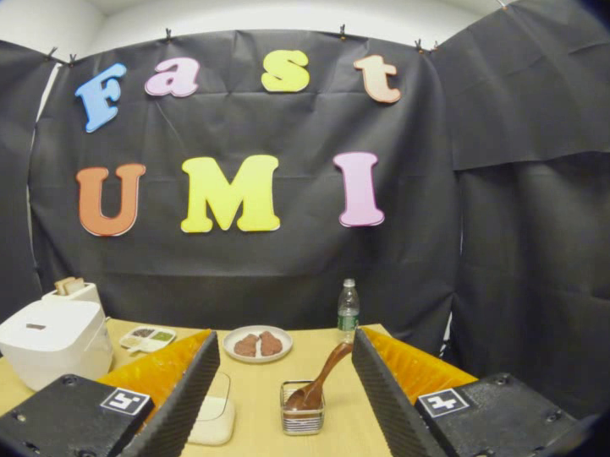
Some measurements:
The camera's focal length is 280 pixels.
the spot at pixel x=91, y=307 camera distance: 49.7cm
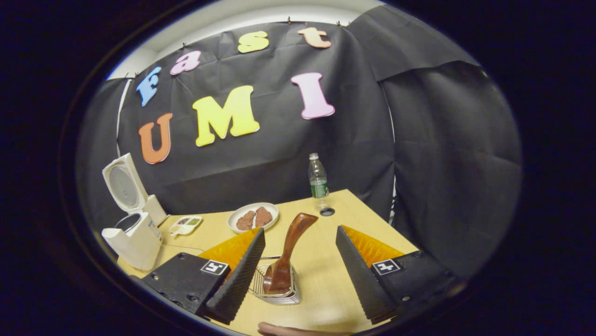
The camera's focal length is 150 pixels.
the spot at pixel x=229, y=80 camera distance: 61.7cm
